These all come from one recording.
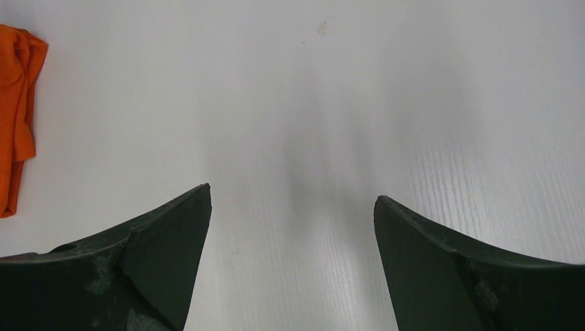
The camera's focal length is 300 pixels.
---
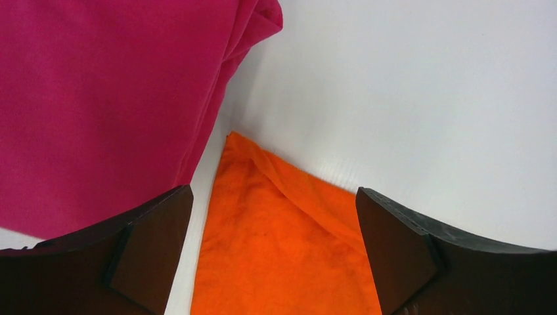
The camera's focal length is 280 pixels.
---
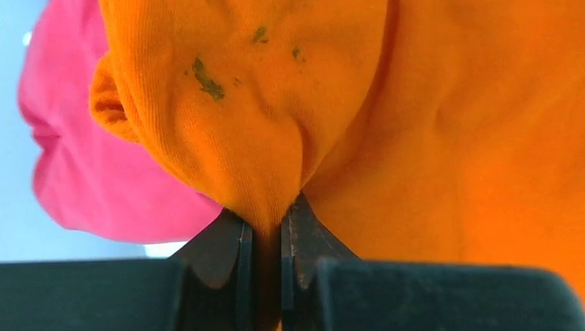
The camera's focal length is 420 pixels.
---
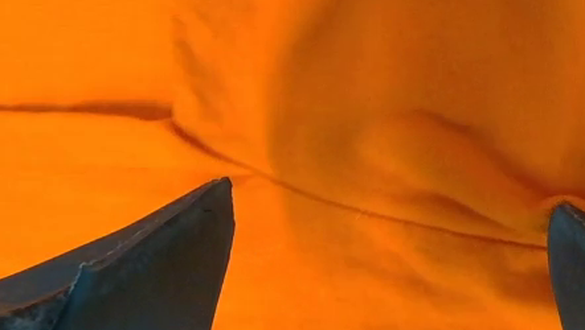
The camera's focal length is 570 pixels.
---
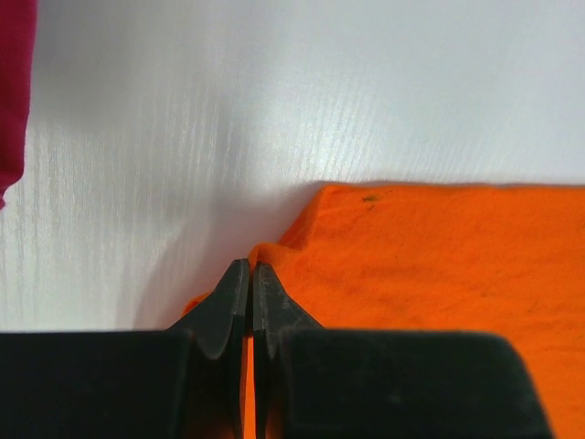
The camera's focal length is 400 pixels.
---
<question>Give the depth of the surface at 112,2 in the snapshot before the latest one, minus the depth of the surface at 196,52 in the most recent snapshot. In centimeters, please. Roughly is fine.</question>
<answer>5 centimeters</answer>
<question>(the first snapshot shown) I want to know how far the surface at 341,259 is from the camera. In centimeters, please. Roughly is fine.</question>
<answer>25 centimeters</answer>
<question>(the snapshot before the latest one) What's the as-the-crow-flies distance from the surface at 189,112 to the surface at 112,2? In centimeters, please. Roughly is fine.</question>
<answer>4 centimeters</answer>
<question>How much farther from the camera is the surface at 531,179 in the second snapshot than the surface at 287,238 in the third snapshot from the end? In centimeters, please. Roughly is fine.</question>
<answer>20 centimeters</answer>
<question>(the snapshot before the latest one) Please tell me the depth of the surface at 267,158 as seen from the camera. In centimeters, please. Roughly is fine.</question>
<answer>19 centimeters</answer>
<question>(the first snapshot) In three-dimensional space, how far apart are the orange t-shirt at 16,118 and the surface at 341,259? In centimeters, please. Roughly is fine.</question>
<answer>40 centimeters</answer>
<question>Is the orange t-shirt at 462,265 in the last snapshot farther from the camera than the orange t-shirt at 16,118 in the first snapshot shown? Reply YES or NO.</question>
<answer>NO</answer>
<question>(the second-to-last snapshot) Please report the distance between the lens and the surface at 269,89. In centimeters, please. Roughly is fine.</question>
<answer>18 centimeters</answer>
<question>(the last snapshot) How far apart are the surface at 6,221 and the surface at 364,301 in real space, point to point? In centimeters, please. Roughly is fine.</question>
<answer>17 centimeters</answer>
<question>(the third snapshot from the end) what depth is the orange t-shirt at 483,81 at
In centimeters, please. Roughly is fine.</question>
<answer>14 centimeters</answer>
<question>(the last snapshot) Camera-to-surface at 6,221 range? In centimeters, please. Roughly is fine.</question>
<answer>14 centimeters</answer>
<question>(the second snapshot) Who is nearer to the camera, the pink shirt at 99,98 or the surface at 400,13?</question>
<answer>The pink shirt at 99,98</answer>
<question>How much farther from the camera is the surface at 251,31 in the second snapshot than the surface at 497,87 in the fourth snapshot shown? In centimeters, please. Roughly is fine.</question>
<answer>3 centimeters</answer>
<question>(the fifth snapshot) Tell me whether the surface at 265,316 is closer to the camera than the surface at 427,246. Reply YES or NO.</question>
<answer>YES</answer>
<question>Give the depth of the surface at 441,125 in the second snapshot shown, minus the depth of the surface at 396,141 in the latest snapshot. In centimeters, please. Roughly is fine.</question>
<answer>9 centimeters</answer>
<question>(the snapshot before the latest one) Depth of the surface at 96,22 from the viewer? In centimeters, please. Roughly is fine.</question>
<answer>20 centimeters</answer>
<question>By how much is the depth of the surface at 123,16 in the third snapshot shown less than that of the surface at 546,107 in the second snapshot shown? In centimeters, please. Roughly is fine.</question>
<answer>19 centimeters</answer>
